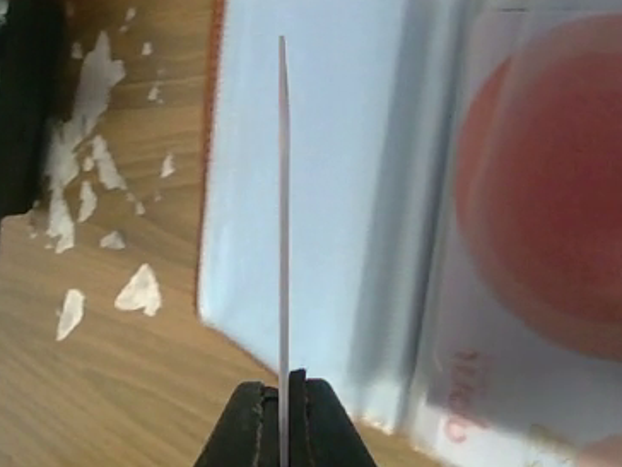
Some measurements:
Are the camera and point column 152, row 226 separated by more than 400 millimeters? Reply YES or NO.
NO

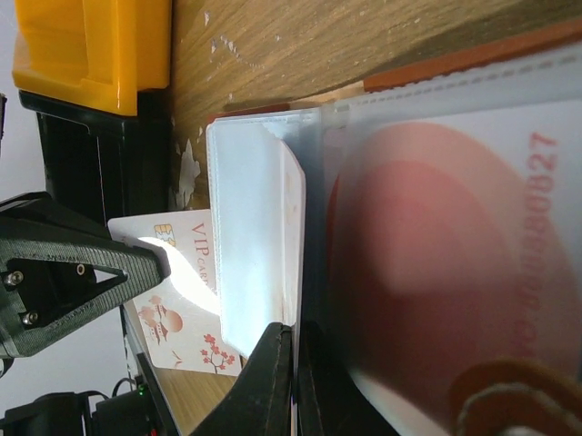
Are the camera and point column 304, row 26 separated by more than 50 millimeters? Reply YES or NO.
YES

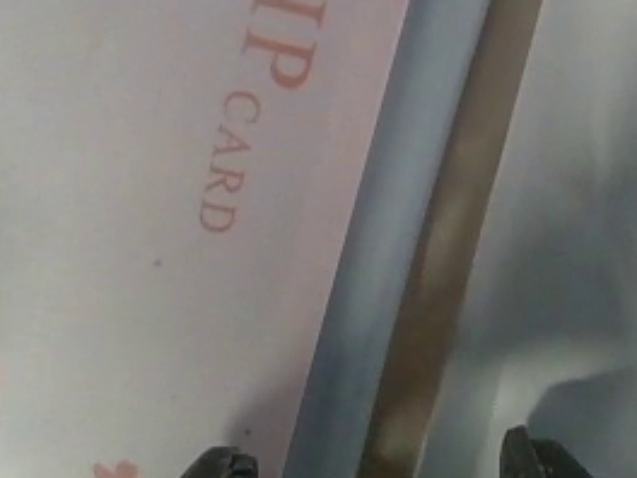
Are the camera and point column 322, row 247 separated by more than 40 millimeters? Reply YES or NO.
YES

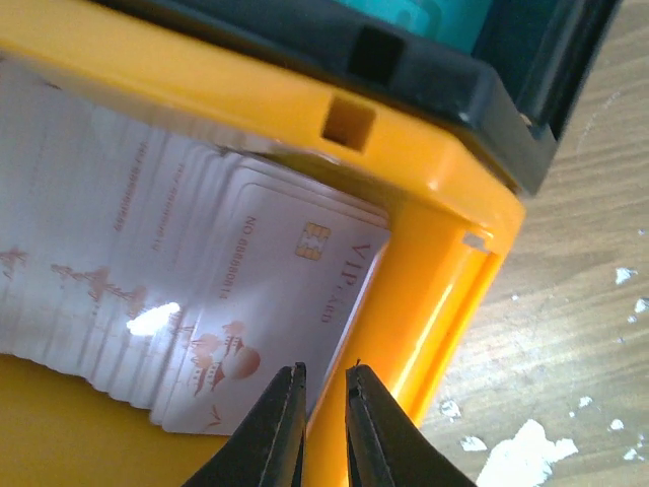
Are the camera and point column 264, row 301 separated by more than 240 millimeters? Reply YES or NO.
NO

